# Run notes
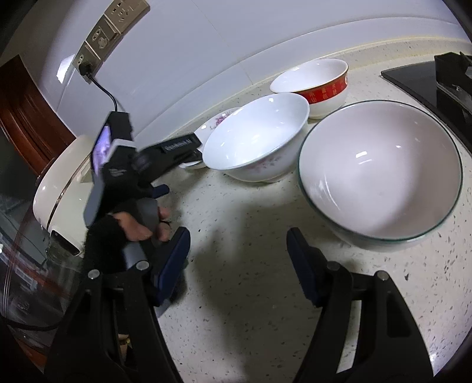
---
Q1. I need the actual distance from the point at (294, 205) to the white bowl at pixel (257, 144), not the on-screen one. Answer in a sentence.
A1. It's about 3.5 inches.

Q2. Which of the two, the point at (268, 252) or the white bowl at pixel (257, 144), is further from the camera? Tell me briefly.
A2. Farther: the white bowl at pixel (257, 144)

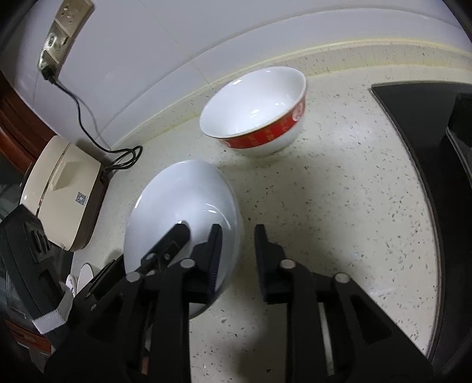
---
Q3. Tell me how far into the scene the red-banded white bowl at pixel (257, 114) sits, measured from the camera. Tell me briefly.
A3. Roughly 7.2 inches from the viewpoint.

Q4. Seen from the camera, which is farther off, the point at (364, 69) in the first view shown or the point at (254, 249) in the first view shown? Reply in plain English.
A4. Looks like the point at (364, 69) in the first view shown.

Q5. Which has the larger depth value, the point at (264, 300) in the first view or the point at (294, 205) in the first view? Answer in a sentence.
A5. The point at (294, 205) in the first view is the more distant one.

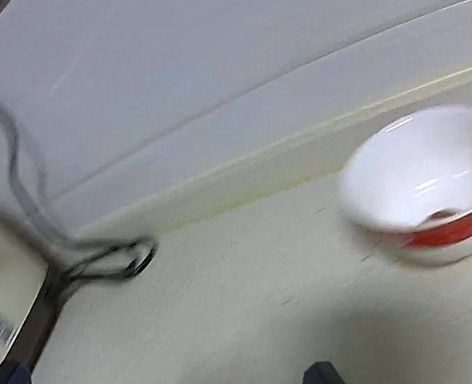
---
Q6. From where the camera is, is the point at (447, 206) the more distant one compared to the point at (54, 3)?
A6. nope

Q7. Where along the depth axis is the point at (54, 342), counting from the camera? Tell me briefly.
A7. Roughly 15.4 inches from the viewpoint.

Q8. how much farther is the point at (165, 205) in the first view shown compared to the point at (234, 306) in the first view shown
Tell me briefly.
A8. About 6.0 inches.

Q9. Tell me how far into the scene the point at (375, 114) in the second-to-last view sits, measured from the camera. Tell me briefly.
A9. 5.2 inches.

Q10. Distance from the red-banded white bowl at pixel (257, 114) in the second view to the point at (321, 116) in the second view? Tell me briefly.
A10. Roughly 2.7 inches.

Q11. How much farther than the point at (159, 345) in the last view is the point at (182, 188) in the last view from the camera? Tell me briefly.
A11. Something like 4.1 inches.

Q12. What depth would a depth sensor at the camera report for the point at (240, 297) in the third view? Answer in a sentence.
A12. Its depth is about 11.7 inches.

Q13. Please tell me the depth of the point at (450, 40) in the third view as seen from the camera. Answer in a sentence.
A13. Its depth is about 10.6 inches.

